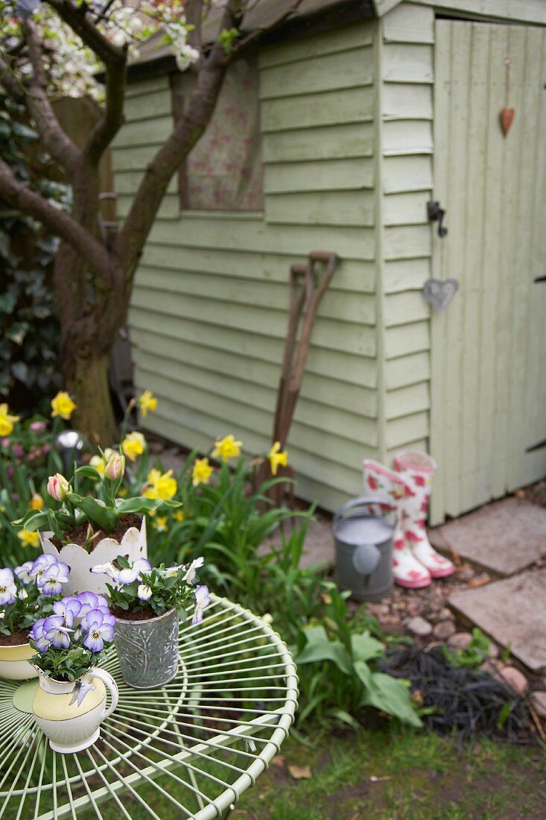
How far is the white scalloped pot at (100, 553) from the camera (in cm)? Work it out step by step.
Edges: (42, 551), (146, 534)
Physical size ≈ 21.8 cm
Size in the image = √((146 − 42)² + (551 − 534)²) = 105 px
Focal length ≈ 780 px
Distance from the camera = focal length × physical size / size in the image = 780 × 21.8 / 105 = 161.9 cm
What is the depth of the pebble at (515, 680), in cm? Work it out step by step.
Edges: (502, 667), (527, 690)
Physical size ≈ 11.3 cm
Size in the image = √((527 − 502)² + (690 − 667)²) = 34 px
Distance from the camera = focal length × physical size / size in the image = 780 × 11.3 / 34 = 259.2 cm
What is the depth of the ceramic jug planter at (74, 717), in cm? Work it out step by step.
Edges: (32, 704), (117, 704)
Physical size ≈ 14.8 cm
Size in the image = 117 − 32 = 85 px
Distance from the camera = focal length × physical size / size in the image = 780 × 14.8 / 85 = 135.8 cm
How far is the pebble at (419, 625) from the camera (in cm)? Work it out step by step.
Edges: (406, 626), (432, 626)
Physical size ≈ 10.0 cm
Size in the image = 432 − 406 = 26 px
Distance from the camera = focal length × physical size / size in the image = 780 × 10.0 / 26 = 300.0 cm
